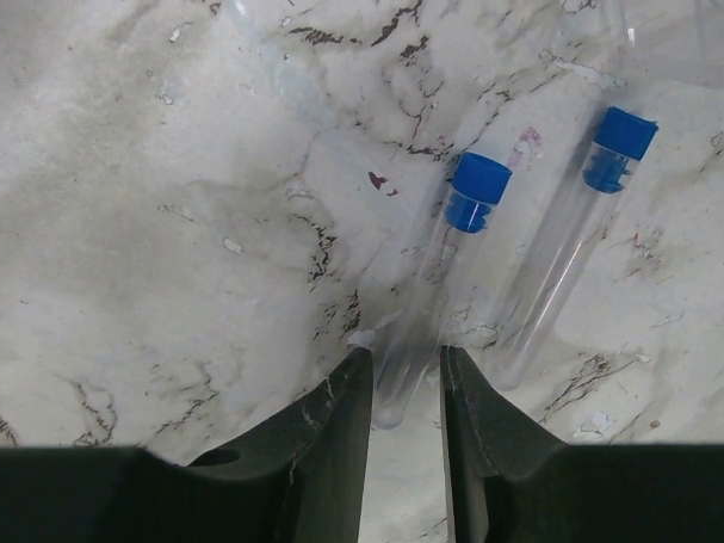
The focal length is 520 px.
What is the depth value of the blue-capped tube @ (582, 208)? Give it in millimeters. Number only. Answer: 141
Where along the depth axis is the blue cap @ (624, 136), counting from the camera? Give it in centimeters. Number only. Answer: 12.2
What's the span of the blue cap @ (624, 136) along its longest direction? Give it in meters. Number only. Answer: 0.013
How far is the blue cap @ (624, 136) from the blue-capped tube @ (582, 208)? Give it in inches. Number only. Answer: 0.9
